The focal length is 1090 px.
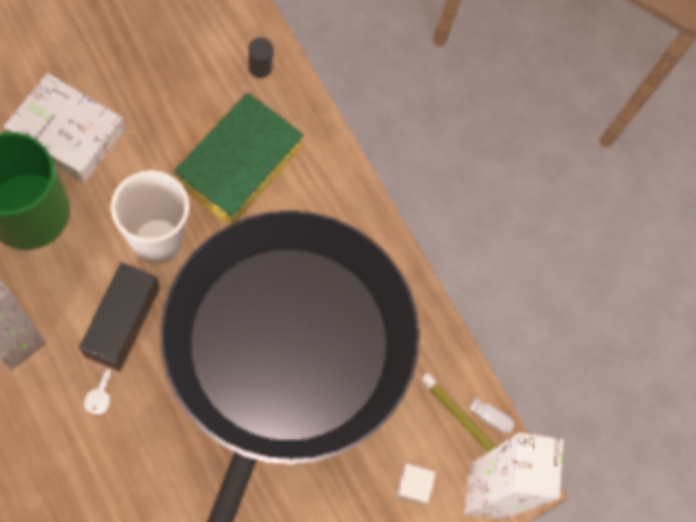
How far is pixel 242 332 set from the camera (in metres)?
1.049

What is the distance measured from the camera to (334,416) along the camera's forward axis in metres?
1.033

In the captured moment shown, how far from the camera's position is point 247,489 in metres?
1.009

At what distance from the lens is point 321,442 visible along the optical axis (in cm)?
100.8

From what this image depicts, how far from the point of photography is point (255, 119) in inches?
42.72

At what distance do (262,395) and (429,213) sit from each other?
1.042 m

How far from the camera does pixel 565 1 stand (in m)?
2.195

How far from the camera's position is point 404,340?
3.399 ft

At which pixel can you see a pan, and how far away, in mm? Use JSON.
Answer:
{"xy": [283, 357], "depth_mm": 1046}

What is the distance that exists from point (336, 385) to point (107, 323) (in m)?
0.221

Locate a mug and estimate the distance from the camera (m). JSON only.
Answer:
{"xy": [13, 185], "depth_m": 1.072}

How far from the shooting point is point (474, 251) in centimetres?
201.1

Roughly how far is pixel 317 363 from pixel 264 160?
206mm

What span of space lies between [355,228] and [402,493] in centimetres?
25.2

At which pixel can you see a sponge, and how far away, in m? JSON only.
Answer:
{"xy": [238, 158], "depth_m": 1.071}

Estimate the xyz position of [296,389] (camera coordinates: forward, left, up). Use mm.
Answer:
(1037, 49, -121)

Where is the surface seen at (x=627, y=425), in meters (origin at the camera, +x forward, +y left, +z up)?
(1.938, -0.495, -0.292)
